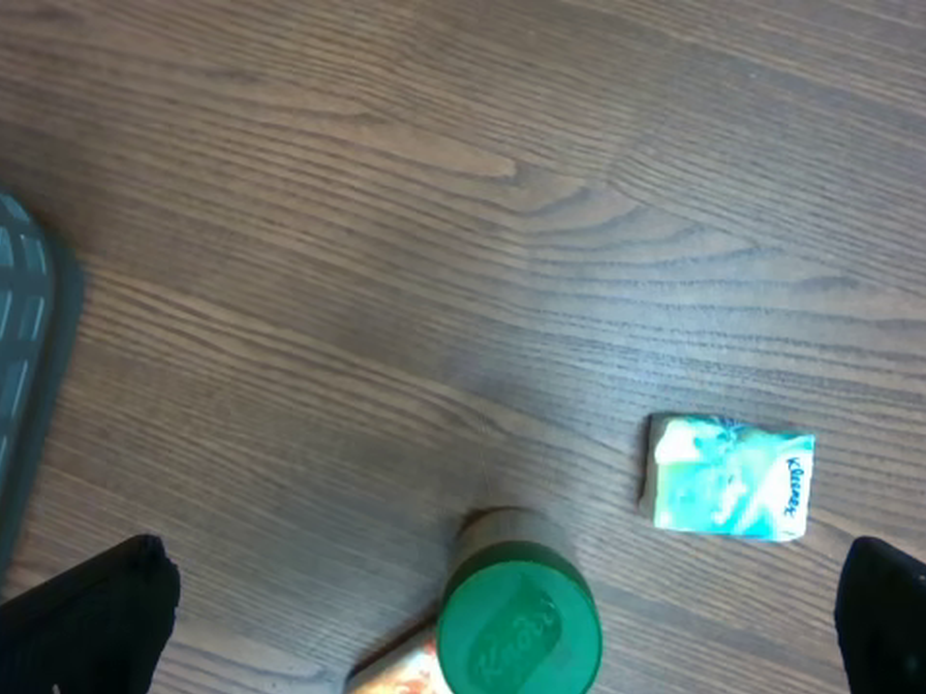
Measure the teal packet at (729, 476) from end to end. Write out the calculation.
Actual span ≈ 7.5 cm
Edge pixels: (647, 468), (809, 485)
Apparent span = √((809 - 647)² + (485 - 468)²) = 163 px
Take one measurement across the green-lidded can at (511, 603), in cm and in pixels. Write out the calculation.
Actual span ≈ 5.8 cm
Edge pixels: (442, 603), (593, 603)
Apparent span = 593 - 442 = 151 px
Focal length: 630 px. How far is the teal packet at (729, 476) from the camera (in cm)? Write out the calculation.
Distance from the camera = focal length × actual span / apparent span = 630 × 7.5 / 163 = 29.0 cm
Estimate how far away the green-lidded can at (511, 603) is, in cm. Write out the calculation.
Distance from the camera = focal length × actual span / apparent span = 630 × 5.8 / 151 = 24.2 cm
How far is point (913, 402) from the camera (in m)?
0.320
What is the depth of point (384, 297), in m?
0.327
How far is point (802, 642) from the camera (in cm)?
31.9
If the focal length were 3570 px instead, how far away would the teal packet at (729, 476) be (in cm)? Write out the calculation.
Distance from the camera = focal length × actual span / apparent span = 3570 × 7.5 / 163 = 164.3 cm
